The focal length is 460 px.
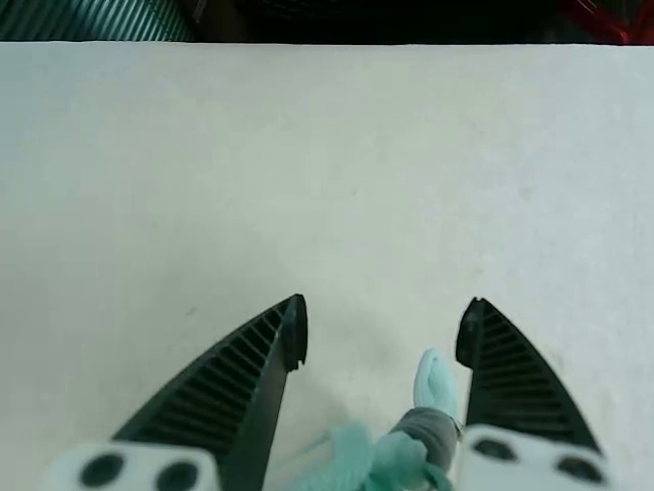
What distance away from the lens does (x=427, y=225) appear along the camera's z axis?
0.946ft

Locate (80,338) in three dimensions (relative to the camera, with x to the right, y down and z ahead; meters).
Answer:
(-0.159, 0.057, 0.286)

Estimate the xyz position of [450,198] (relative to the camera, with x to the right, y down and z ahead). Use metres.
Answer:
(0.071, -0.030, 0.292)

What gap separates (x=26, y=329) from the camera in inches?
11.42

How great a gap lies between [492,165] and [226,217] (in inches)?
6.86

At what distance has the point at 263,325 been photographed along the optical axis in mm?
123

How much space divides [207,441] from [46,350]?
0.26 meters

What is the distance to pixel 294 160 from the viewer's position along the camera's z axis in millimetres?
306

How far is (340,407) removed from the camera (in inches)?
10.41

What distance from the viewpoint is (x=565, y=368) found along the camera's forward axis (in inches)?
10.44

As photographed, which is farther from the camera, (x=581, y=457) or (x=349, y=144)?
(x=349, y=144)

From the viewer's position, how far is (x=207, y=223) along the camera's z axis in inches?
11.79

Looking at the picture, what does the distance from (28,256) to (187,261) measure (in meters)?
0.11

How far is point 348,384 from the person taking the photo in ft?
0.88

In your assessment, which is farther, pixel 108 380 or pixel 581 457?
pixel 108 380

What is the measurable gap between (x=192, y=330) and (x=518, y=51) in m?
0.28
